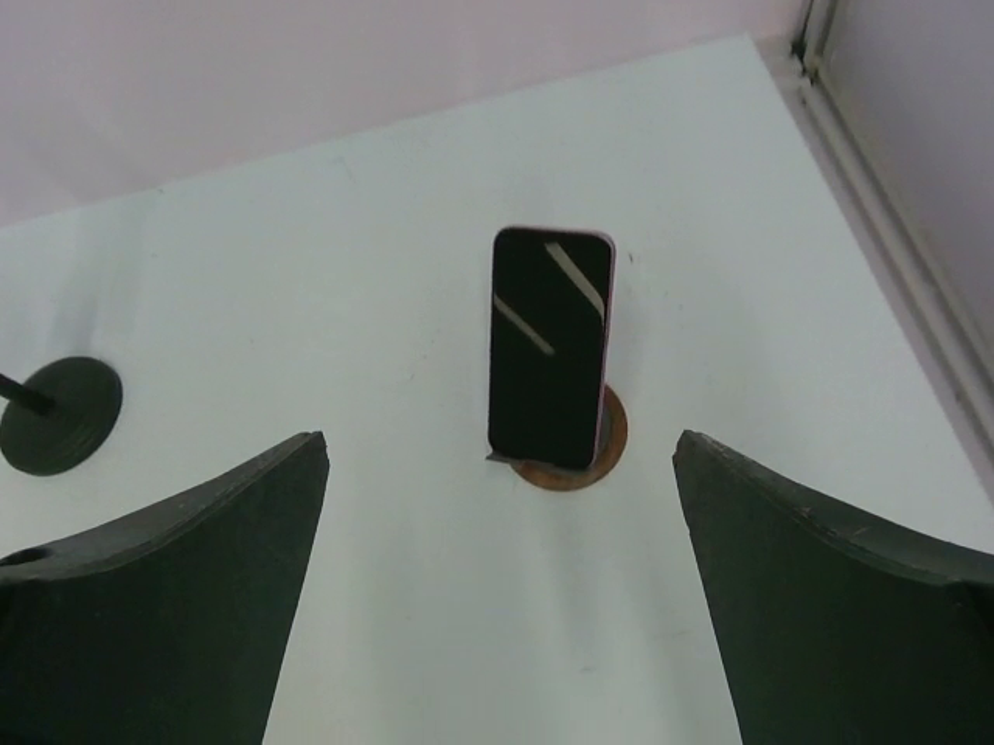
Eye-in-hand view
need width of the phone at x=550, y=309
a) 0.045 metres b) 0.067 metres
b
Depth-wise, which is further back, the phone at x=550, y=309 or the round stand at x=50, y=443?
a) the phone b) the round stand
b
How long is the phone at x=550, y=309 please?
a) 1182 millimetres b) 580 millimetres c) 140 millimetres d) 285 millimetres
c
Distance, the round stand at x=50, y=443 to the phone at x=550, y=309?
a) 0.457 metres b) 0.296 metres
a
